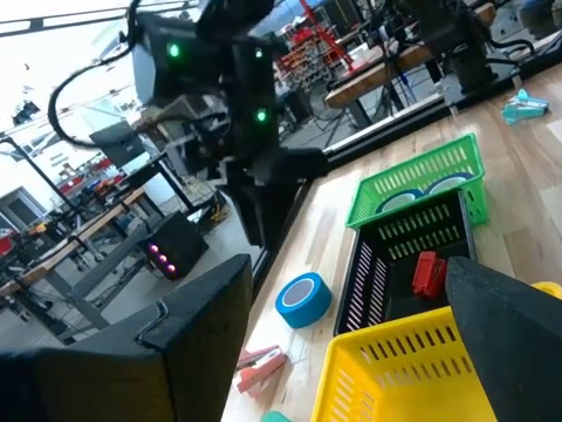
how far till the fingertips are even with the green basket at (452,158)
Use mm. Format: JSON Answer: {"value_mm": 354}
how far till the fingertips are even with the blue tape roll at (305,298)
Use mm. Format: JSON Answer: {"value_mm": 257}
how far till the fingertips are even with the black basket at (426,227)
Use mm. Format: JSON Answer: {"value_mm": 261}
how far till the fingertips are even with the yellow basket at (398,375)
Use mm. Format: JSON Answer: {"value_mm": 121}
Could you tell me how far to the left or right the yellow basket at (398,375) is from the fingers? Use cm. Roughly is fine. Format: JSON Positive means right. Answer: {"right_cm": 5}
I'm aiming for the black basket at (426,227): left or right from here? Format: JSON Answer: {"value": "right"}
